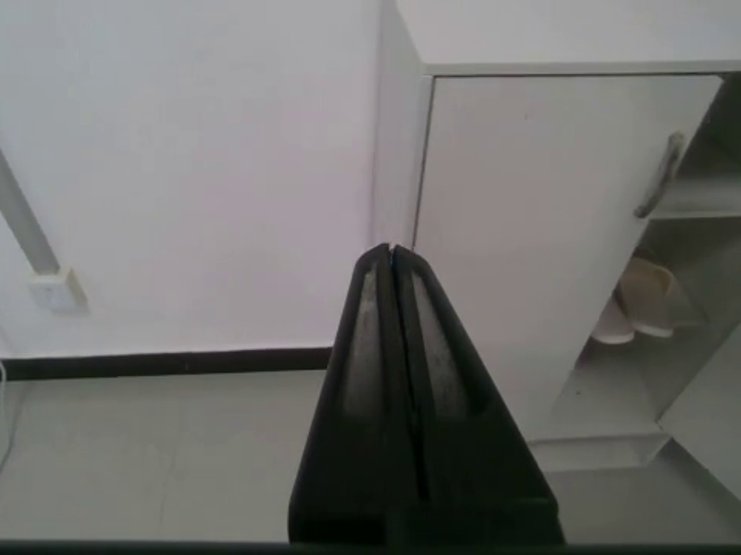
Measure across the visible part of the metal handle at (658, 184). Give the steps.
Physical size ≈ 9.9 cm
Edges: (643, 218), (682, 134)
Size in pixels = √((682 - 643)² + (218 - 134)²) = 93 px
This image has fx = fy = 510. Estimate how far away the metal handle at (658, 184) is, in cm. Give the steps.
Depth = focal length × physical size / size in pixels = 510 × 9.9 / 93 = 54.3 cm
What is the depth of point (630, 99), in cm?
48.1
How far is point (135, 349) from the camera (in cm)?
116.7
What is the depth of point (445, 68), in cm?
44.4
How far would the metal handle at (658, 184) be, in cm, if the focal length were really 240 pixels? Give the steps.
Depth = focal length × physical size / size in pixels = 240 × 9.9 / 93 = 25.5 cm
